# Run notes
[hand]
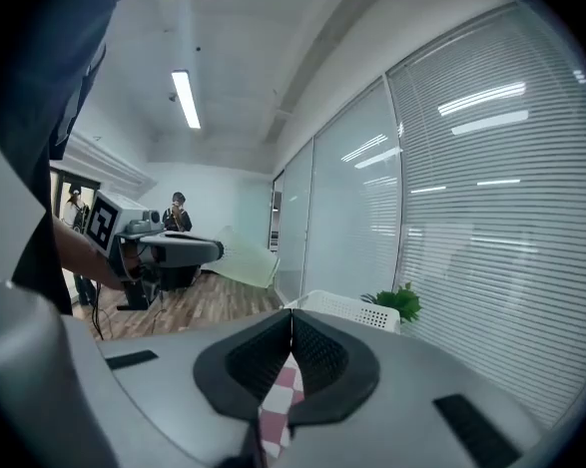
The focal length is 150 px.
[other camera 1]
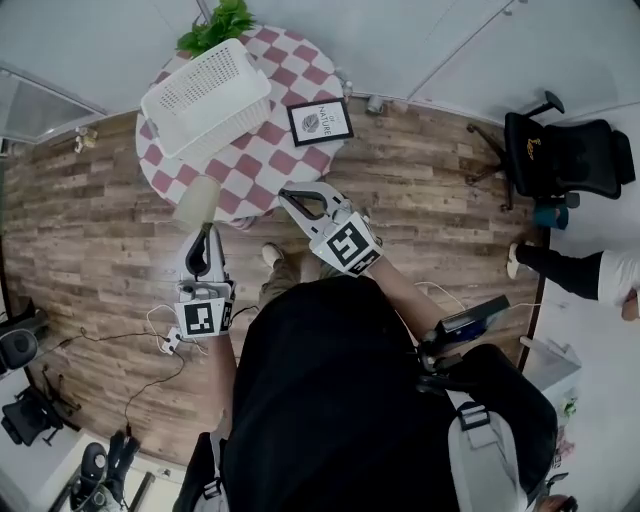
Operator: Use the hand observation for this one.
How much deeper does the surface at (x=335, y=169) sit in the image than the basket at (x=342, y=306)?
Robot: That's about 0.73 meters.
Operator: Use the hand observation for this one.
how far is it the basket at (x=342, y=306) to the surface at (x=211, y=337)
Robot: Roughly 0.62 meters in a straight line.
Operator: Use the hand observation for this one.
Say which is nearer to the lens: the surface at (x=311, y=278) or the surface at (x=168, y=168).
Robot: That's the surface at (x=311, y=278).
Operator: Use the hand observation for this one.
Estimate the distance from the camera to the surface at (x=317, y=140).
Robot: It's 1.64 meters away.
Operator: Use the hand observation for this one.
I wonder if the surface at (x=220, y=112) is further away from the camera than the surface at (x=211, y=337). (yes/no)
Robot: Yes
